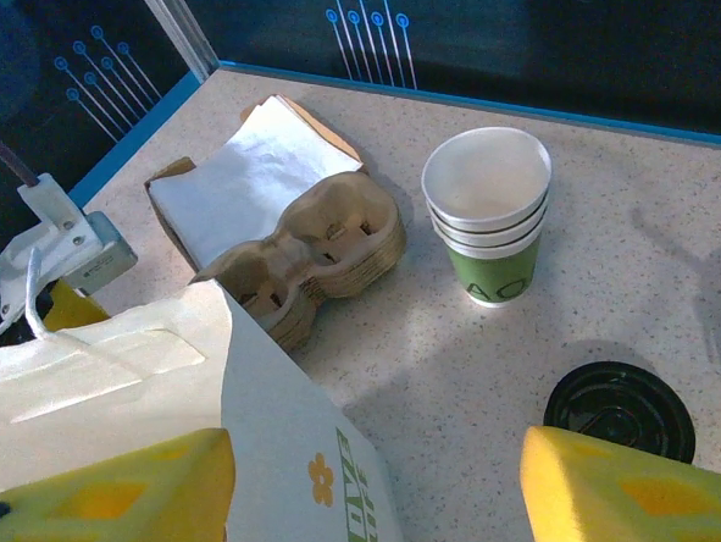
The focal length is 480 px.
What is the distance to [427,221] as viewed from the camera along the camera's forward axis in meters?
0.51

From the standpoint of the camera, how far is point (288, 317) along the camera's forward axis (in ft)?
1.31

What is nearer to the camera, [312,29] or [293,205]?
[293,205]

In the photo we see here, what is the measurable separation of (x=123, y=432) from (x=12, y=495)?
21.8cm

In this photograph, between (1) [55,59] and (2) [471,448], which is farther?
(1) [55,59]

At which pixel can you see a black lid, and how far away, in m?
[620, 411], 0.328 m

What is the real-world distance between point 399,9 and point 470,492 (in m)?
0.52

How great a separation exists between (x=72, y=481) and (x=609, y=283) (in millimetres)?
428

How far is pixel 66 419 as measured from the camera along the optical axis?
24.3 cm

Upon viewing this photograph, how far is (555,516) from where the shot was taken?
0.08 m

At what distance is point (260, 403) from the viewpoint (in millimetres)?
177

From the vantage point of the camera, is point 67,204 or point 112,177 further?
point 112,177

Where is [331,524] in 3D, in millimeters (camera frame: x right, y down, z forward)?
(-13, 115, 214)

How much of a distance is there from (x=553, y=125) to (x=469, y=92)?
126 millimetres

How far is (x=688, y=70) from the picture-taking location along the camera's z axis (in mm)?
441

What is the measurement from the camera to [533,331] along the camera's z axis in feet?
1.33

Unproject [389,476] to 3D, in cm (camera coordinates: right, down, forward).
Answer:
(2.3, 16.2, 37.4)

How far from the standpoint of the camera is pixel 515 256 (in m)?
0.35
